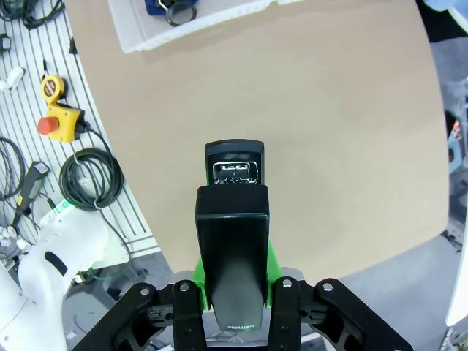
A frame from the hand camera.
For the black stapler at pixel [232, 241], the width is 2.5 cm.
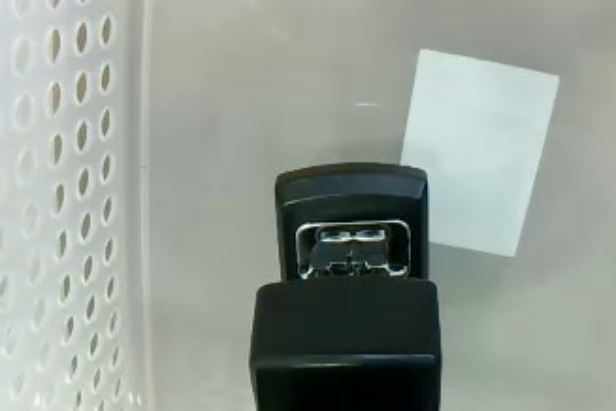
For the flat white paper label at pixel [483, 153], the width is 3.5 cm.
